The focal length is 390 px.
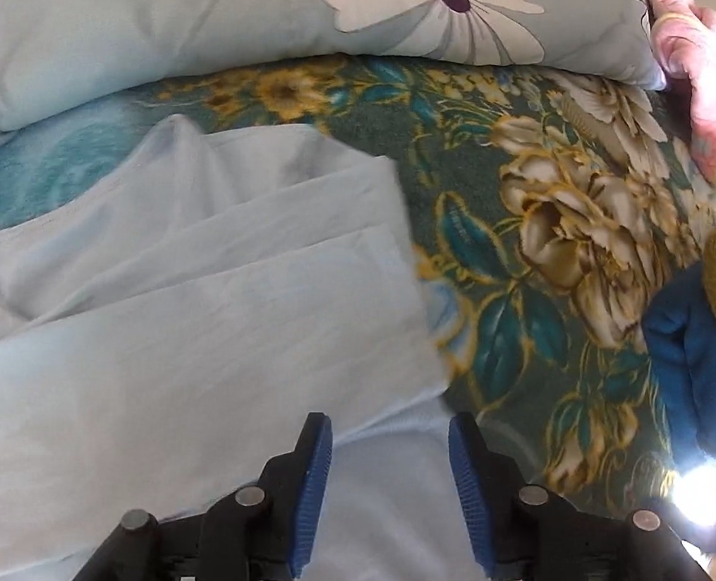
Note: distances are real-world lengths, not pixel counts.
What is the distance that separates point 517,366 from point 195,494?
0.608ft

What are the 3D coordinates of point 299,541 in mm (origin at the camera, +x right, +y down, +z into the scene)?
(-13, 50, 66)

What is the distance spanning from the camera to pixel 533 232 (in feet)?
0.774

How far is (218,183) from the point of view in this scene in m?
0.185

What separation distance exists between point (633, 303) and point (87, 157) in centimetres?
38.8

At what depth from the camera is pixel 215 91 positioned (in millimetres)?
198

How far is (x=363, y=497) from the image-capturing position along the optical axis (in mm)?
170

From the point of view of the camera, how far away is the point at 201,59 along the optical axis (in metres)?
0.194

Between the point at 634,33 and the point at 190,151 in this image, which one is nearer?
the point at 190,151

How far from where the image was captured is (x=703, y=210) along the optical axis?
0.324 metres

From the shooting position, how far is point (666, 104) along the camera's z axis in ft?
1.177

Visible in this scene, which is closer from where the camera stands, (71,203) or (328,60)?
(71,203)

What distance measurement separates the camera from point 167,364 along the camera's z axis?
160 millimetres

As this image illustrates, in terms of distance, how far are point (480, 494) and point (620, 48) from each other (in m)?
0.437

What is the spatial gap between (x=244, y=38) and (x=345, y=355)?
0.197 meters

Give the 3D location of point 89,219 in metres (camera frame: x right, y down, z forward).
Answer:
(-0.139, -0.039, 0.164)

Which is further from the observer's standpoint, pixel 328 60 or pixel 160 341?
pixel 328 60
